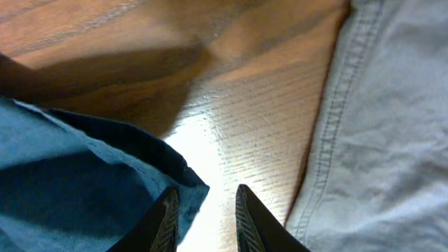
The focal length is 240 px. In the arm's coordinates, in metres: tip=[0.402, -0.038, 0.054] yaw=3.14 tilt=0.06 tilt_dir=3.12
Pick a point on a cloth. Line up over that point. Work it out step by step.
Cloth: at (371, 202)
Where the gripper would land: (199, 128)
Gap right in the picture ≈ 0.127 m
Gap up in the picture ≈ -0.062 m
Picture right, in the arm's axes = (cos(yaw), sin(yaw)) = (cos(3.14), sin(3.14)) = (-1.000, 0.002)
Picture up, in the arm's axes = (-sin(yaw), cos(yaw)) = (-0.002, -1.000)
Move = gap right · picture right + gap up · picture up = 0.127 · (-1.000, 0.002) + (-0.062) · (-0.002, -1.000) = (-0.127, 0.062) m
New position = tip + move = (0.402, -0.038) + (-0.127, 0.062) = (0.275, 0.024) m
Length of the move = √((-0.127)² + 0.062²) = 0.141 m
Lined up to begin with (within 0.02 m)? 0.141 ≥ 0.02, so no
